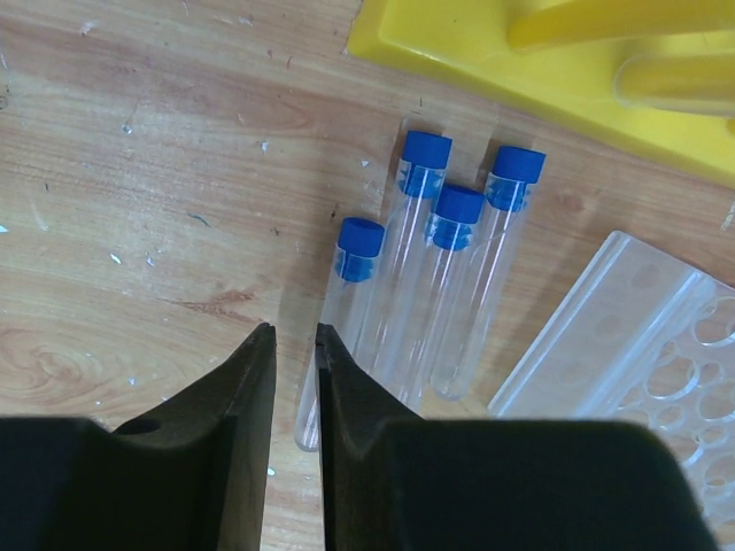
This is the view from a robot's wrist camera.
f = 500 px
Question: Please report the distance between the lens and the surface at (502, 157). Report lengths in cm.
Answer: 14.1 cm

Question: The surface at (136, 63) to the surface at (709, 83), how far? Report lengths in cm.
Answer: 13.3 cm

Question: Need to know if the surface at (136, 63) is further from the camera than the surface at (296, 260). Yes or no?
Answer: no

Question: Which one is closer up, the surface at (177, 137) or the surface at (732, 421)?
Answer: the surface at (177, 137)

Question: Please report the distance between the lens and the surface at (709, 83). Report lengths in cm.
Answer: 10.2 cm

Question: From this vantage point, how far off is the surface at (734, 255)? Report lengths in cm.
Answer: 16.9 cm

